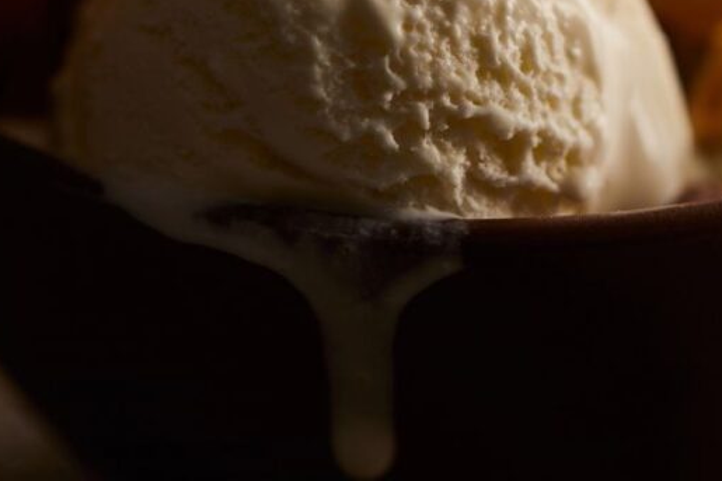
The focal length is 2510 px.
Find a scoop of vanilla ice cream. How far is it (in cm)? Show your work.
Pixel: (375, 21)
Edge pixels: (87, 4), (663, 42)
Size in the image = √((663 - 87)² + (42 - 4)²) = 577 px
True size ≈ 5.0 cm
Distance = focal length × true size / size in the image = 2510 × 5.0 / 577 = 21.8 cm
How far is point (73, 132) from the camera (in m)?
0.224
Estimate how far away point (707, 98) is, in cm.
25.2
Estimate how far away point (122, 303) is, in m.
0.211
